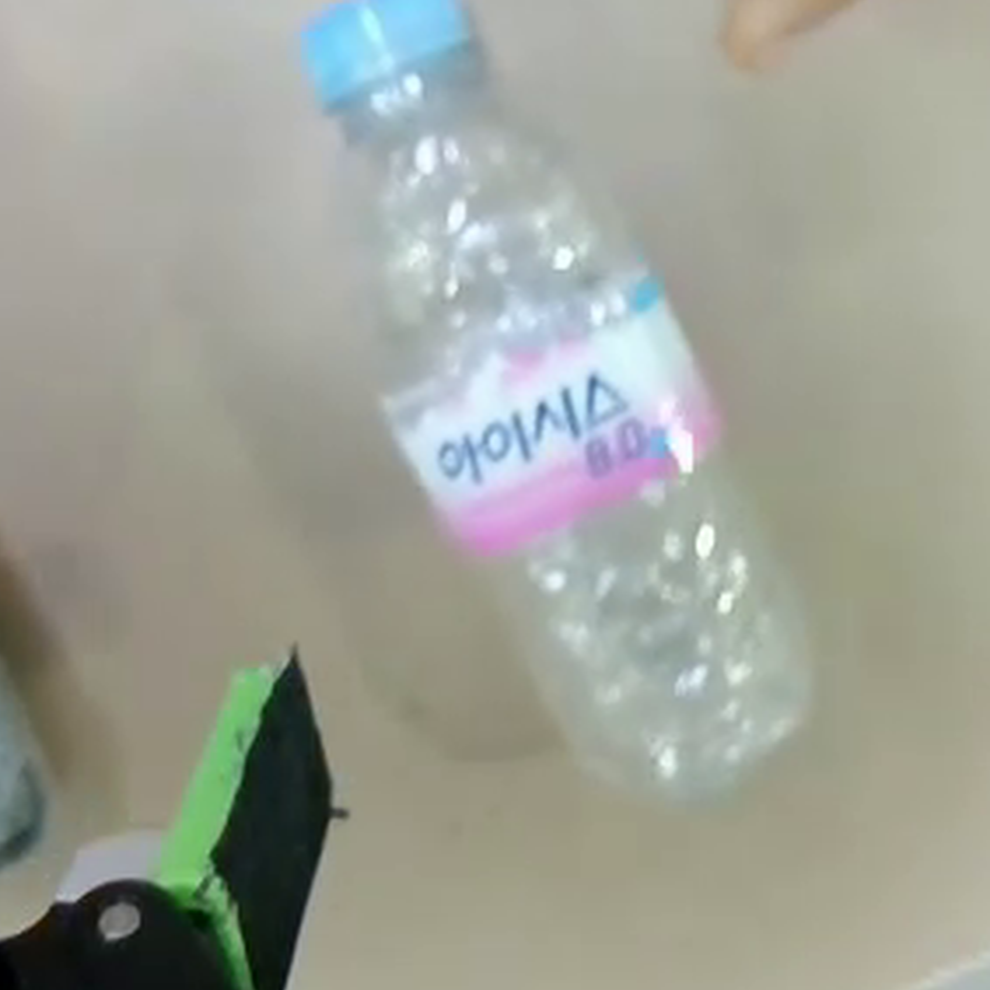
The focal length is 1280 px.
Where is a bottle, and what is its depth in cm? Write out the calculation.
Pixel: (554, 425)
Endpoints: (348, 1), (737, 780)
Size in the image = √((737 - 348)² + (780 - 1)²) = 871 px
Actual size ≈ 16.7 cm
Distance from the camera = focal length × actual size / size in the image = 1280 × 16.7 / 871 = 24.5 cm
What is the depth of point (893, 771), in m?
0.299
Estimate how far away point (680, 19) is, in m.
0.267
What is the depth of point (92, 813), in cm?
27.7
